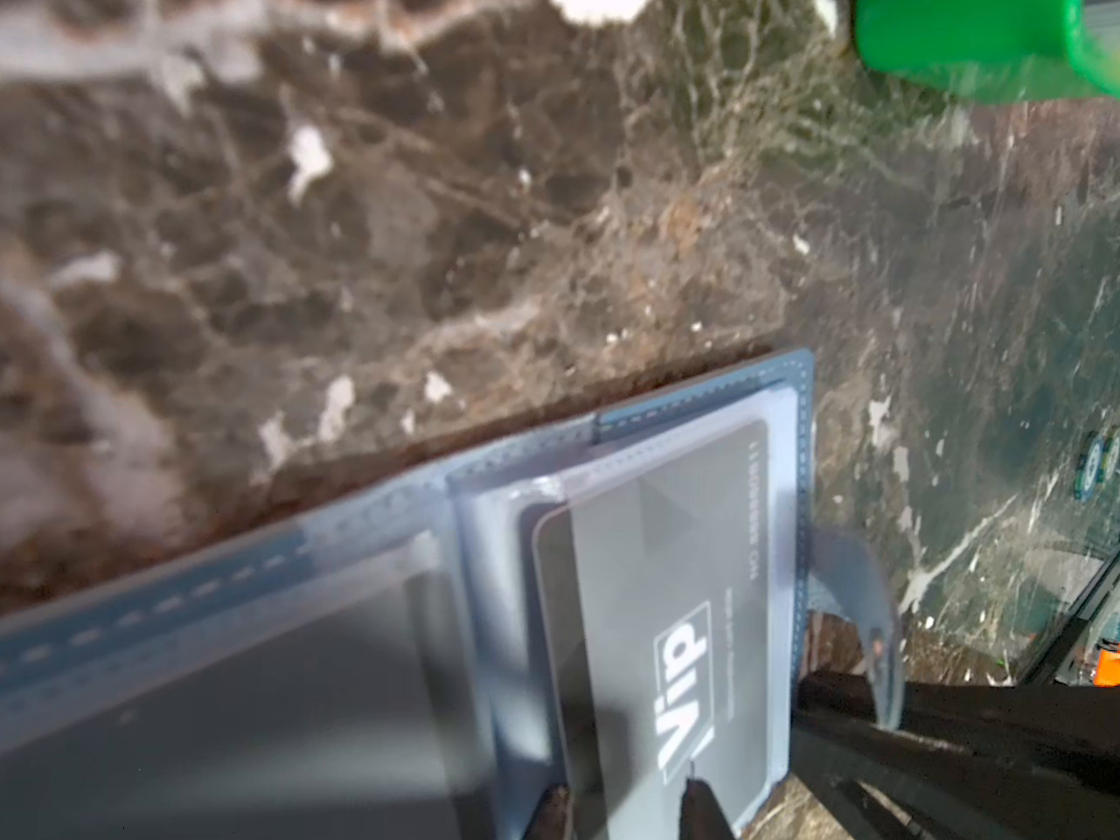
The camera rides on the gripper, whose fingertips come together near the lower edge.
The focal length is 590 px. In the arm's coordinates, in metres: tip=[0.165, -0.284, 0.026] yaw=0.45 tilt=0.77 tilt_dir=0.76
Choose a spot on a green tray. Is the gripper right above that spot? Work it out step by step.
Green tray: at (985, 34)
Spot straight below the gripper: (597, 801)
Error right in the image ~ 0.072 m
Error up in the image ~ 0.116 m
Image right, in the arm's axes = (cos(yaw), sin(yaw)) = (cos(0.45), sin(0.45)) = (0.900, 0.435)
Image up, in the arm's axes = (-sin(yaw), cos(yaw)) = (-0.435, 0.900)
Move = error right * image right + error up * image up = 0.072 * (0.900, 0.435) + 0.116 * (-0.435, 0.900) = (0.014, 0.136) m
Goal = tip + move = (0.165, -0.284) + (0.014, 0.136) = (0.179, -0.148) m
Distance to move = sqrt(0.014**2 + 0.136**2) = 0.137 m
Lined up (within 0.02 m)? 0.137 >= 0.02, so no
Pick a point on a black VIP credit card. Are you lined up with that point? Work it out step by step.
Black VIP credit card: at (653, 551)
Spot straight below the gripper: (597, 801)
Error right in the image ~ 0.013 m
Error up in the image ~ 0.037 m
Image right, in the arm's axes = (cos(yaw), sin(yaw)) = (cos(0.45), sin(0.45)) = (0.900, 0.435)
Image up, in the arm's axes = (-sin(yaw), cos(yaw)) = (-0.435, 0.900)
Move = error right * image right + error up * image up = 0.013 * (0.900, 0.435) + 0.037 * (-0.435, 0.900) = (-0.004, 0.039) m
Goal = tip + move = (0.165, -0.284) + (-0.004, 0.039) = (0.161, -0.245) m
Distance to move = sqrt((-0.004)**2 + 0.039**2) = 0.039 m
Lined up (within 0.02 m)? 0.039 >= 0.02, so no
